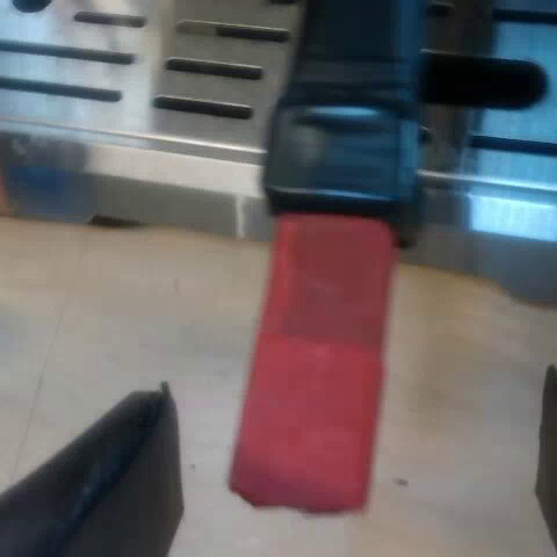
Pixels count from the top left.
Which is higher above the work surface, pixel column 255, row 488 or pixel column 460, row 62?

Pixel column 255, row 488

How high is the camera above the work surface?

10.4 inches

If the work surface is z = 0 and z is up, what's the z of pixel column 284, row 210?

6.1 inches

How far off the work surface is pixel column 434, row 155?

2.2 inches

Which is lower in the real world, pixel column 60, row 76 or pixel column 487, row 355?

Pixel column 487, row 355

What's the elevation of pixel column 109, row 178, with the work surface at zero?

1.9 inches

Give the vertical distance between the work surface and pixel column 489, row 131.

2.1 inches

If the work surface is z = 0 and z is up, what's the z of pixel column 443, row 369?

0.0 inches

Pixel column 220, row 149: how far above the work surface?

2.1 inches

